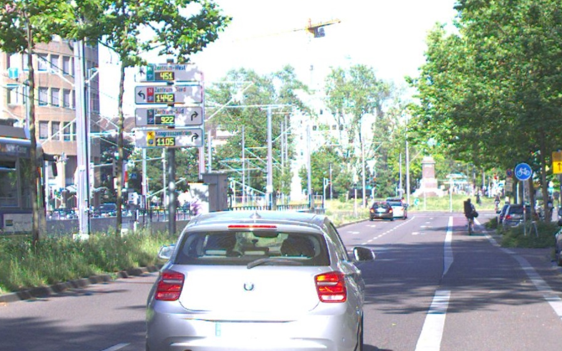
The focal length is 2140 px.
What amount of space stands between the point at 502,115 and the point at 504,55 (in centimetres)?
240

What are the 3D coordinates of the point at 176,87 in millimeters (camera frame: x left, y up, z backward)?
(2798, 2333, -57070)

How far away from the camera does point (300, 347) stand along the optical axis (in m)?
16.4

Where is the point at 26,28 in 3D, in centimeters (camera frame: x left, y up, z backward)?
(508, 292, -4275)

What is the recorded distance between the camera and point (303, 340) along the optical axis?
1640cm

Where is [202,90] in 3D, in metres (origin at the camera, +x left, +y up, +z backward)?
(2.10, 2.25, -57.06)

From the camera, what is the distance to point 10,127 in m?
50.9

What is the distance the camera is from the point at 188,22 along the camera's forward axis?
51110 mm

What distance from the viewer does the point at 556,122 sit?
7467 centimetres

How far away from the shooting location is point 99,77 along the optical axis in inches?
2674

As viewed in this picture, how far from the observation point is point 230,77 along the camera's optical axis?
187 ft

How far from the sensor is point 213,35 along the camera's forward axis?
49917 mm

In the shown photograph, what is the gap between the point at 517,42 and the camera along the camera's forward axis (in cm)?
7683

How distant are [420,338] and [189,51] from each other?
2782 cm
